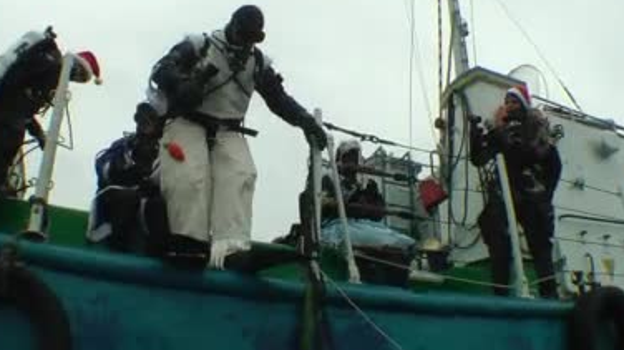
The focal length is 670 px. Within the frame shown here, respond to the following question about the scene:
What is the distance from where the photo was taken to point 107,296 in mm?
2836

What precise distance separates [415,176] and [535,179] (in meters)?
1.78

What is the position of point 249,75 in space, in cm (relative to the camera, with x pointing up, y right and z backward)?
(51, -32, -343)

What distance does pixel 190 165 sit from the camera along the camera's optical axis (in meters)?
3.02

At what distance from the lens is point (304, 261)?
10.7 ft

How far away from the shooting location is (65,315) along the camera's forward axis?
2.62 meters

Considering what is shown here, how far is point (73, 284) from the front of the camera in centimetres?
279

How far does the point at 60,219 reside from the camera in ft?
12.7

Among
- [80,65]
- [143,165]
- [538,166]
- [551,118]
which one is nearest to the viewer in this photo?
[80,65]

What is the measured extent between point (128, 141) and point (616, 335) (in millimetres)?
3399

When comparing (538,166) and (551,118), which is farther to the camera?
(551,118)

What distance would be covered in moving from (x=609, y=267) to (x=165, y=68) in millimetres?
5041

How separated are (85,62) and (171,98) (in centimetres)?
58

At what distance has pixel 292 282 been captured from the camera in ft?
10.8

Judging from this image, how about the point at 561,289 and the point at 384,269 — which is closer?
the point at 384,269

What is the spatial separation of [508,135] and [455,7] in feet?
11.7

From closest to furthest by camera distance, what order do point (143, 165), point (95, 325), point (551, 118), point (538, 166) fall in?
point (95, 325), point (143, 165), point (538, 166), point (551, 118)

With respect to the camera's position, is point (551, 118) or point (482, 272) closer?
point (482, 272)

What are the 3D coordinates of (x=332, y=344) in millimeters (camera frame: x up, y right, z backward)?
(-838, 103, -3314)

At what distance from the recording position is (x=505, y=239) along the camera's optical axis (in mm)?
4686

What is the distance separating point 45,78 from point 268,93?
126cm

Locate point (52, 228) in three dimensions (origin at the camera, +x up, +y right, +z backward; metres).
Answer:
(-0.30, -1.47, -3.83)

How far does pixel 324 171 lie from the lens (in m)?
5.43
